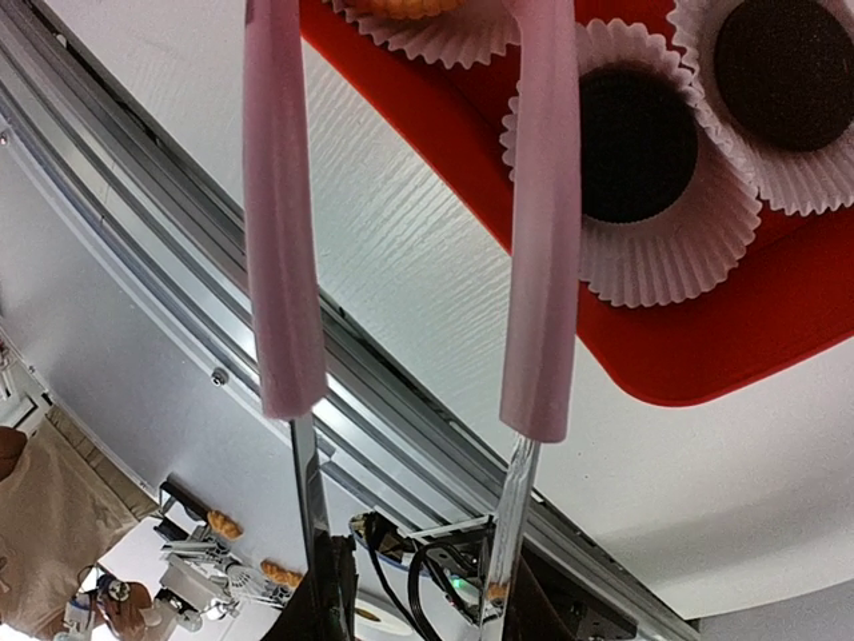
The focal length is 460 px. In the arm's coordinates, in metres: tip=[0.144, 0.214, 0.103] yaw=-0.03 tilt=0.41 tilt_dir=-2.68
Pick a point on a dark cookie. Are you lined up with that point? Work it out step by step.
Dark cookie: pixel (783, 110)
Where the gripper would land: (513, 295)
Error right in the image ≈ 0.073 m
Error up in the image ≈ 0.089 m
Image right, in the arm's axes = (cos(yaw), sin(yaw)) = (cos(-0.03), sin(-0.03)) = (1.000, -0.030)
Image up, in the arm's axes = (-sin(yaw), cos(yaw)) = (0.030, 1.000)
Move = error right × image right + error up × image up = 0.073 × (1.000, -0.030) + 0.089 × (0.030, 1.000) = (0.076, 0.087) m
Goal = tip + move = (0.144, 0.214) + (0.076, 0.087) = (0.220, 0.301) m
Distance to move = √(0.076² + 0.087²) = 0.116 m
Lined up (within 0.02 m)? 0.116 ≥ 0.02, so no
